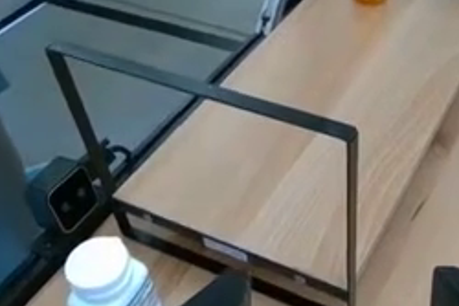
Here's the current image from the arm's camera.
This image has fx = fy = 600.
**I need to know whether the white round bottle cap seen at (100, 259) is narrow enough for fingers that open to 0.016 metres. Is it? (Y/N)**
N

**Does the white round bottle cap seen at (100, 259) need moving right or left to be centred horizontally in the frame?**
right

